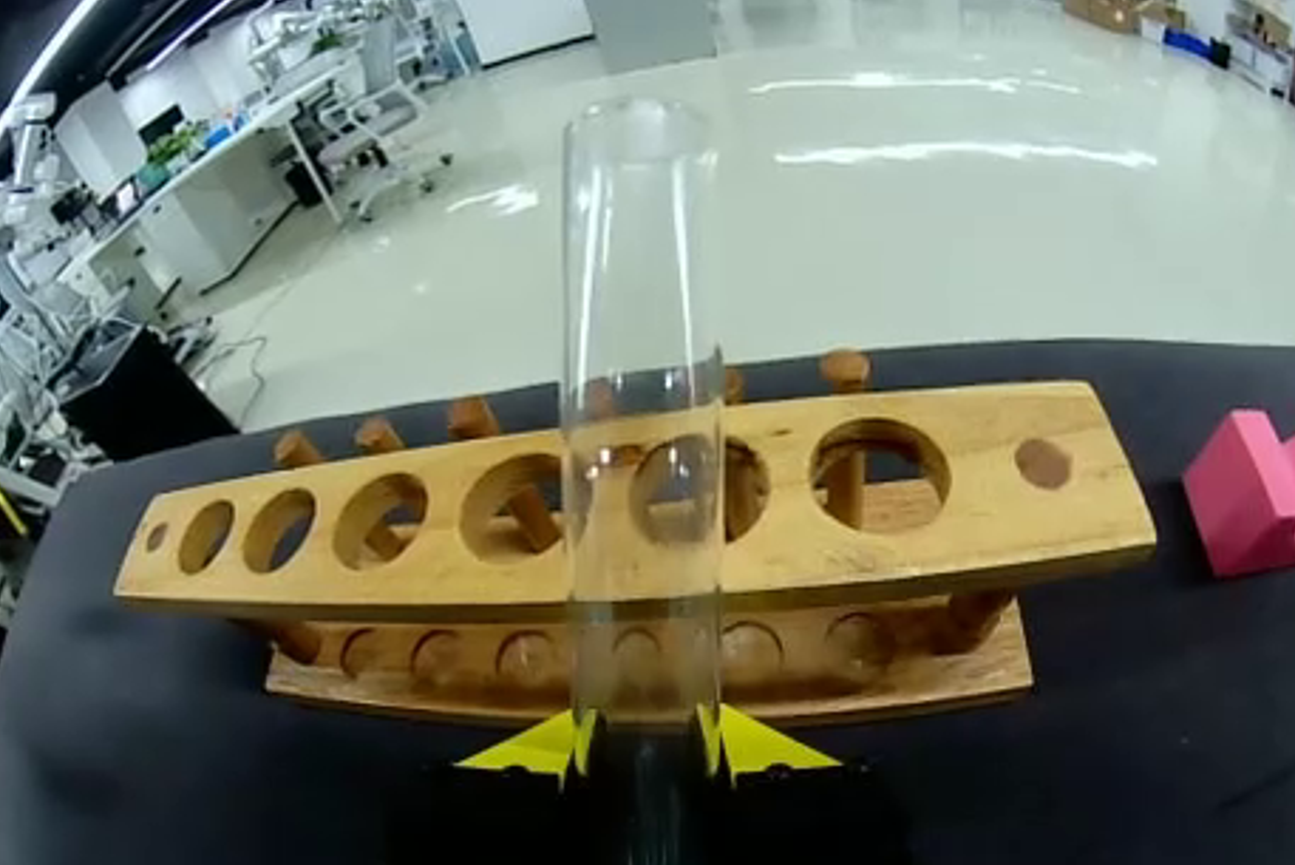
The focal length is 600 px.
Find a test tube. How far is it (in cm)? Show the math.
Position in the image: (641, 517)
Endpoints: (570, 606), (718, 606)
Span in pixels = 718 - 570 = 148 px
Real span ≈ 2.1 cm
Distance from the camera = focal length × real span / span in pixels = 600 × 2.1 / 148 = 8.5 cm
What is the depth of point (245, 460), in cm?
25.3
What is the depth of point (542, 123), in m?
2.571
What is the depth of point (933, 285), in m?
1.400
